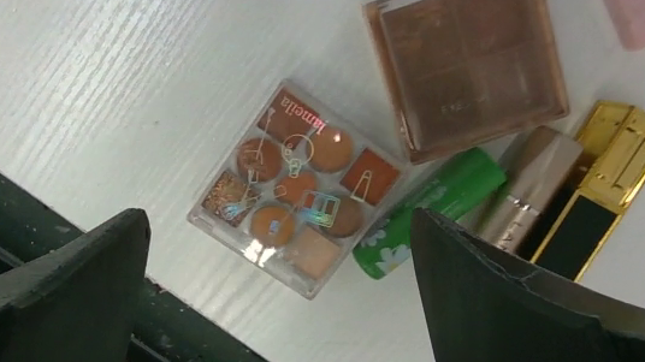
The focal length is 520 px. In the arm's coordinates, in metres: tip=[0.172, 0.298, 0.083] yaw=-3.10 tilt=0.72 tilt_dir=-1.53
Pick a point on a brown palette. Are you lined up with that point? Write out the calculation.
Brown palette: pixel (301, 188)
Spot straight below the gripper: (278, 172)
Gap right in the image: about 0.010 m
Gap up in the image: about -0.006 m
Image right, in the arm's axes = (cos(yaw), sin(yaw)) = (cos(-3.10), sin(-3.10)) = (-0.999, -0.042)
Image up, in the arm's axes = (-sin(yaw), cos(yaw)) = (0.042, -0.999)
Move = gap right * image right + gap up * image up = 0.010 * (-0.999, -0.042) + (-0.006) * (0.042, -0.999) = (-0.010, 0.006) m
Goal = tip + move = (0.172, 0.298) + (-0.010, 0.006) = (0.162, 0.304) m
Length of the move = sqrt((-0.010)^2 + 0.006^2) = 0.012 m
Lined up (within 0.02 m)? 0.012 < 0.02, so yes
